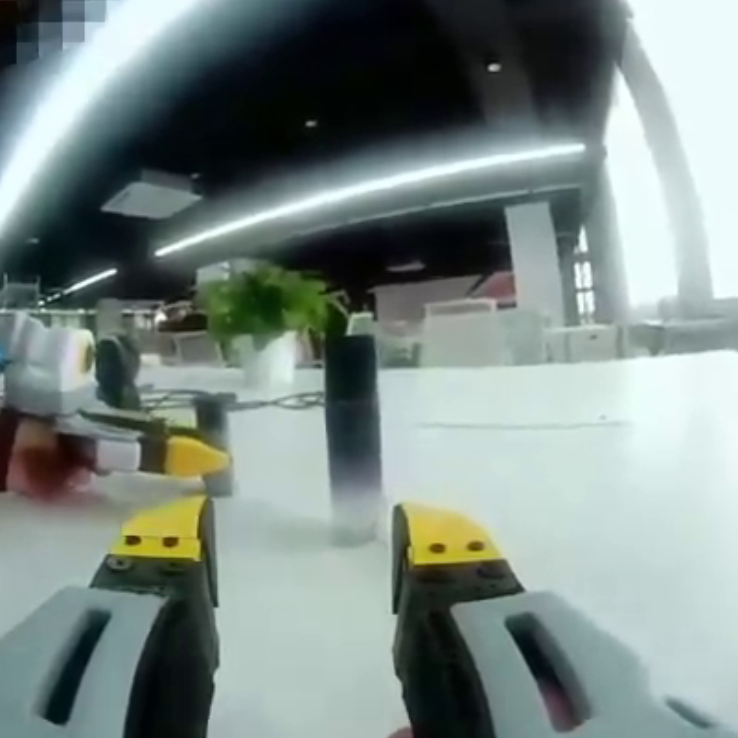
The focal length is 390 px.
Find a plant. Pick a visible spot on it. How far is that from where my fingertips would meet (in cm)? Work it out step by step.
Where the fingertips would meet: at (348, 478), depth: about 12.8 cm
Plant: at (265, 302), depth: about 94.0 cm
Ahead = object depth - fingertip depth = 94.0 - 12.8 = 81.2 cm
Right of the fingertips: about -13.2 cm
Down from the fingertips: about -9.4 cm
Distance = sqrt(ahead^2 + right^2 + down^2) = sqrt(81.2^2 + (-13.2)^2 + (-9.4)^2) = 82.8 cm
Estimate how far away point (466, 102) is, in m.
2.77
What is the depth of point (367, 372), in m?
0.21
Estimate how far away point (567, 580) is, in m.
0.12
